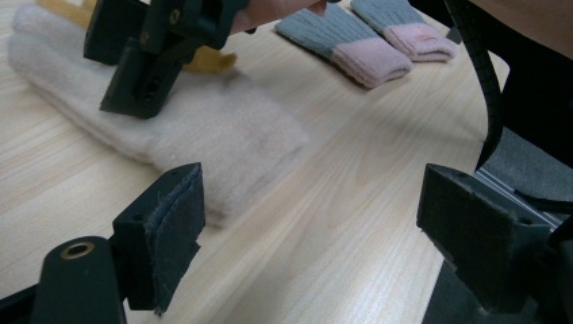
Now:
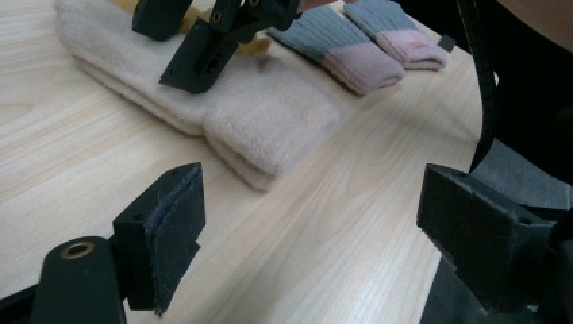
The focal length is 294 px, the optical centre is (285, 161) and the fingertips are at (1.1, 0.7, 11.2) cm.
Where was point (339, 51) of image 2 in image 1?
[347, 47]
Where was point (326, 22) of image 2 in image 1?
[333, 19]
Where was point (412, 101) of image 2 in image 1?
[421, 93]
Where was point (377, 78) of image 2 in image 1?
[385, 72]
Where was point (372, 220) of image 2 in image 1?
[381, 206]
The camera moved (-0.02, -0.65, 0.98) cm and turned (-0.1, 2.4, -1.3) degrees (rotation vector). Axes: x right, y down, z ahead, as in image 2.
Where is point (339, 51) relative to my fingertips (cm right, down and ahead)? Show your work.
Match in image 1: (347, 47)
Lens distortion: small
With the camera's turn undone = (347, 47) rotated by (0.1, -2.4, 1.3) degrees = (337, 49)
Disparity in x = 337 − 339 = -2 px, too small to triangulate
Depth ≈ 26.4 cm
Right of the camera = (x − centre x) × depth / focal length = (339 − 285) × 26.4 / 294 = 4.8 cm
Down from the camera = (y − centre y) × depth / focal length = (51 − 161) × 26.4 / 294 = -9.9 cm
From the fingertips = (right, down, depth) − fingertips = (4.8, -9.9, 26.4) − (1.1, 0.7, 11.2) = (3.7, -10.6, 15.2) cm
Would the fingertips close on that exact spot? no
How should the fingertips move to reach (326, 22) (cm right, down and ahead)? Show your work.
Match in image 1: (333, 19)
Lens distortion: small
With the camera's turn undone = (333, 19) rotated by (0.1, -2.4, 1.3) degrees = (324, 20)
Disparity in x = 324 − 326 = -2 px, too small to triangulate
Depth ≈ 30.6 cm
Right of the camera = (x − centre x) × depth / focal length = (326 − 285) × 30.6 / 294 = 4.3 cm
Down from the camera = (y − centre y) × depth / focal length = (22 − 161) × 30.6 / 294 = -14.5 cm
From the fingertips = (right, down, depth) − fingertips = (4.3, -14.5, 30.6) − (1.1, 0.7, 11.2) = (3.2, -15.2, 19.4) cm
Would the fingertips close on that exact spot? no
